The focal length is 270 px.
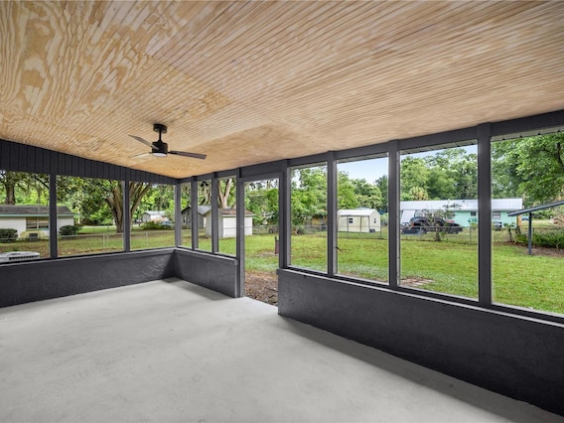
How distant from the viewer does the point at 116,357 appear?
300 cm

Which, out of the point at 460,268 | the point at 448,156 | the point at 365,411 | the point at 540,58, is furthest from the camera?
the point at 460,268

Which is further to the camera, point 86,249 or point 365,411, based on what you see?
point 86,249

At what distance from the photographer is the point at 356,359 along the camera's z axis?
3104mm

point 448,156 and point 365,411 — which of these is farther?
point 448,156

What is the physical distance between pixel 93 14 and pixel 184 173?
16.3ft

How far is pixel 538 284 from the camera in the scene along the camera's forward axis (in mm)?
3811

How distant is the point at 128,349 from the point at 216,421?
69.3 inches

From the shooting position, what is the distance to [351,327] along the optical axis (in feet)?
11.9

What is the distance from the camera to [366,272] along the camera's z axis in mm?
4217

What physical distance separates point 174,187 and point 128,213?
4.75ft

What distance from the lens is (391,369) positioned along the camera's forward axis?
2.93m

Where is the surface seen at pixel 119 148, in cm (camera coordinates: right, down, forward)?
(-293, -113, 465)

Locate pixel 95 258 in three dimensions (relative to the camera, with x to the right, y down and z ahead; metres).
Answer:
(-3.99, 1.01, 5.50)

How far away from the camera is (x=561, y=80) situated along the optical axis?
6.58 ft

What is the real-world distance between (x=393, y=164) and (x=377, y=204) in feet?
2.07

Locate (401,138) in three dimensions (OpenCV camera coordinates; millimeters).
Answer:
(1490, -916, 3429)

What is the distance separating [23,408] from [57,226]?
3859 mm

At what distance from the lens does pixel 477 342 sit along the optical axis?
2.76 meters

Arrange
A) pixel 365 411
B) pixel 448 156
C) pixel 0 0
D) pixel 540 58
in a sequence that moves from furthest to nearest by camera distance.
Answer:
1. pixel 448 156
2. pixel 365 411
3. pixel 540 58
4. pixel 0 0

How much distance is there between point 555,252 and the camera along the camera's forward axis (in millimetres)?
3258

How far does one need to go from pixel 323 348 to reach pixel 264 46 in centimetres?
328

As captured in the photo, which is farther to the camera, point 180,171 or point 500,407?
point 180,171
